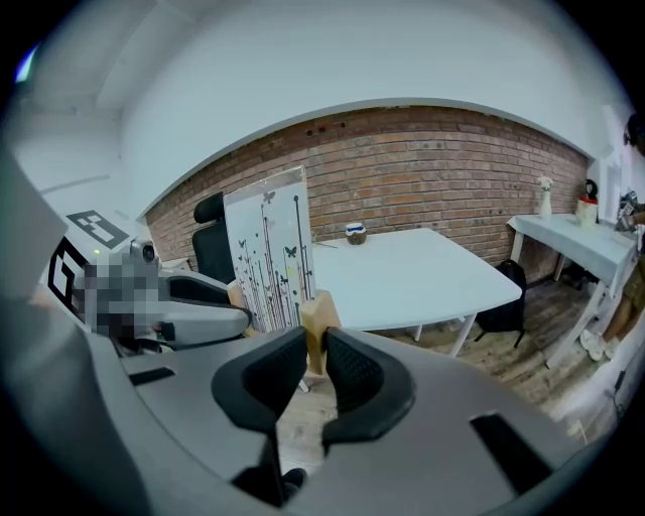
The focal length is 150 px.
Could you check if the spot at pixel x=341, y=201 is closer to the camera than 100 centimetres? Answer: Yes.
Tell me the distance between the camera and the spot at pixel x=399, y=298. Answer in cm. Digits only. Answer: 31.4
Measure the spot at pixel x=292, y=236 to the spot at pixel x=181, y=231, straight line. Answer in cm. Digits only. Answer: 175.4
